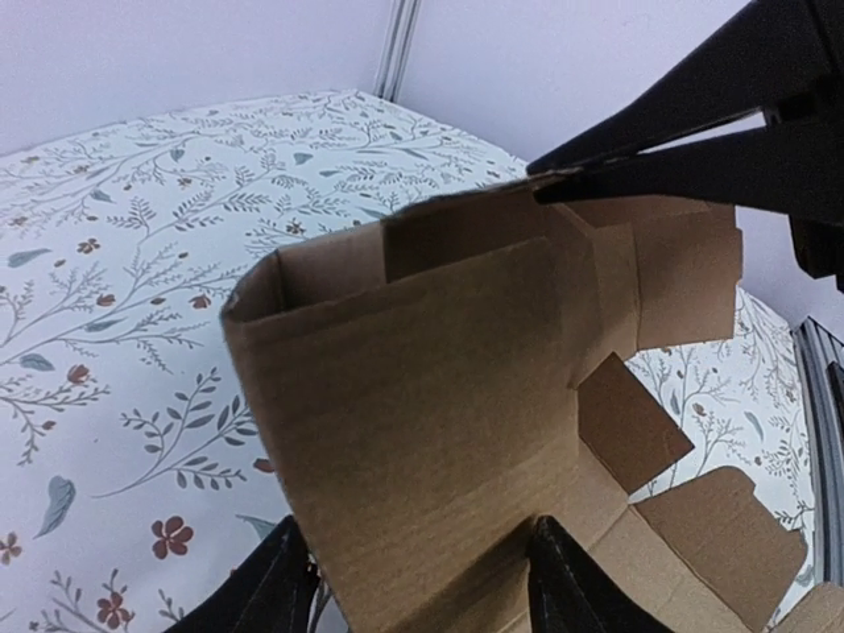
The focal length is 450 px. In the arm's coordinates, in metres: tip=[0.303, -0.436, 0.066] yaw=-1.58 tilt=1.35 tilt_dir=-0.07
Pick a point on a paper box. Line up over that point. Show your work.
Paper box: pixel (443, 396)
Spot straight below the gripper: (419, 542)
Gap right in the image ≈ -0.007 m (as if seen from straight overhead; perspective puts the point's pixel right of the landing spot)
Gap up in the image ≈ 0.007 m
Image right, in the arm's axes = (cos(yaw), sin(yaw)) = (cos(-1.58), sin(-1.58)) = (-0.009, -1.000)
Image up, in the arm's axes = (-sin(yaw), cos(yaw)) = (1.000, -0.009)
Move = gap right × image right + gap up × image up = -0.007 × (-0.009, -1.000) + 0.007 × (1.000, -0.009) = (0.007, 0.007) m
Target = tip + move = (0.303, -0.436) + (0.007, 0.007) = (0.310, -0.429) m
Distance to move = √(0.007² + 0.007²) = 0.010 m
Lined up already (within 0.02 m)? 0.010 < 0.02, so yes
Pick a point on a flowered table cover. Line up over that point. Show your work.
Flowered table cover: pixel (139, 491)
Spot straight below the gripper: (419, 542)
Gap right in the image ≈ -0.093 m
Gap up in the image ≈ 0.026 m
Image right, in the arm's axes = (cos(yaw), sin(yaw)) = (cos(-1.58), sin(-1.58)) = (-0.009, -1.000)
Image up, in the arm's axes = (-sin(yaw), cos(yaw)) = (1.000, -0.009)
Move = gap right × image right + gap up × image up = -0.093 × (-0.009, -1.000) + 0.026 × (1.000, -0.009) = (0.027, 0.093) m
Target = tip + move = (0.303, -0.436) + (0.027, 0.093) = (0.330, -0.343) m
Distance to move = √(0.027² + 0.093²) = 0.097 m
Lined up already (within 0.02 m)? 0.097 ≥ 0.02, so no
